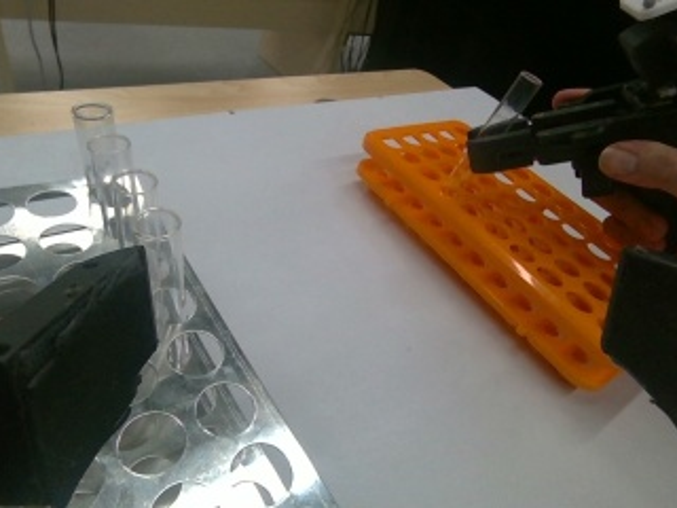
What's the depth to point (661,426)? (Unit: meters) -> Its depth is about 0.288 meters.
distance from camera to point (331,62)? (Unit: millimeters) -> The camera is 1880 millimeters from point (331,62).
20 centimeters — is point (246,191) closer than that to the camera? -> no
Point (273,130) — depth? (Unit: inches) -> 16.9 inches.
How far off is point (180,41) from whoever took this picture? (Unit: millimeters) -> 2176 millimeters, roughly.
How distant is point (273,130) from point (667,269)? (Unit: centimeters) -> Straight line: 38.8 centimeters.
